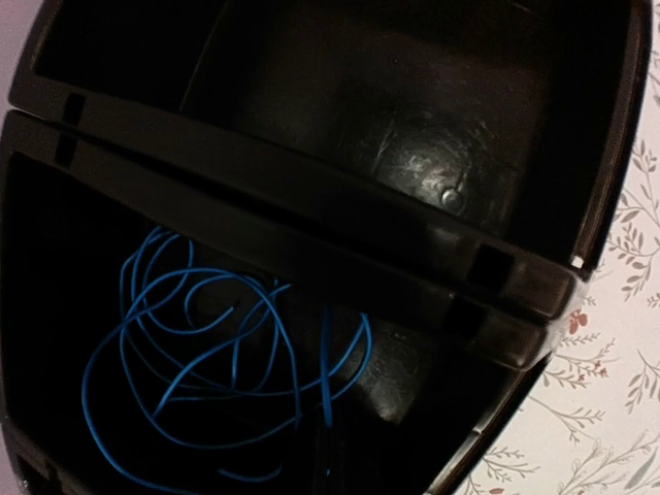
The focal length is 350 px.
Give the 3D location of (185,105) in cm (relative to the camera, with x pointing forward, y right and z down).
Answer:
(13.7, -6.2, -6.0)

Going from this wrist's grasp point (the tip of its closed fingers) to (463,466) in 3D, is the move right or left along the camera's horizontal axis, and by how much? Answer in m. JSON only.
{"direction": "right", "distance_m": 0.048}

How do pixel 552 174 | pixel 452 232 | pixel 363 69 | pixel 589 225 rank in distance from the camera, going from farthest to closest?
pixel 363 69 > pixel 552 174 > pixel 589 225 > pixel 452 232

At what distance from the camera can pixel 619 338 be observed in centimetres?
12.3

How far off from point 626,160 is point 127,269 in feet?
0.651

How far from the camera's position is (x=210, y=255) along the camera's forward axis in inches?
5.64

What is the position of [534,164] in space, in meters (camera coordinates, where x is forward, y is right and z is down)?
(0.117, 0.080, -0.030)

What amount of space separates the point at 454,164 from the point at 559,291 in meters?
0.083

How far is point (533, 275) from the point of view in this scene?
5.2 centimetres

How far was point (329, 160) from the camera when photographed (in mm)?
131

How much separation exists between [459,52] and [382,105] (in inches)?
1.56

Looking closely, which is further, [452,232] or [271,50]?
[271,50]

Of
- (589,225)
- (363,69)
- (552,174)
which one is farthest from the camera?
(363,69)

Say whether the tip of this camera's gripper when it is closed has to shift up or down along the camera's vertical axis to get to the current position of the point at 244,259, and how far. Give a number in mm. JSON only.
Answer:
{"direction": "up", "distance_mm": 49}

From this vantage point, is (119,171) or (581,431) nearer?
(119,171)

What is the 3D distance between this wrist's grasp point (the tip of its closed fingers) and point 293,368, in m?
0.051

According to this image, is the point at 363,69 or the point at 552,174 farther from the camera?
the point at 363,69

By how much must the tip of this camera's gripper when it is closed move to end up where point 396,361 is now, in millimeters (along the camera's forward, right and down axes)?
(44, 28, -3)

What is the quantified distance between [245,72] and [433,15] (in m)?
0.081

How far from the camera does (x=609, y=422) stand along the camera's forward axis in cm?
12.8

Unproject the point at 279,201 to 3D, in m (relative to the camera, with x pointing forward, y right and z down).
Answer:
(0.057, -0.008, -0.007)

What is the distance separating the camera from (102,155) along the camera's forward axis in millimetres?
61

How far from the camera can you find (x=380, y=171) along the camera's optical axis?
12.9 centimetres

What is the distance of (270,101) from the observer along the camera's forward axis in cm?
13.2

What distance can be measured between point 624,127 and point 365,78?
9.4cm

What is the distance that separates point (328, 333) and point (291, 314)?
18 millimetres

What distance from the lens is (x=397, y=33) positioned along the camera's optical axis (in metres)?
0.121
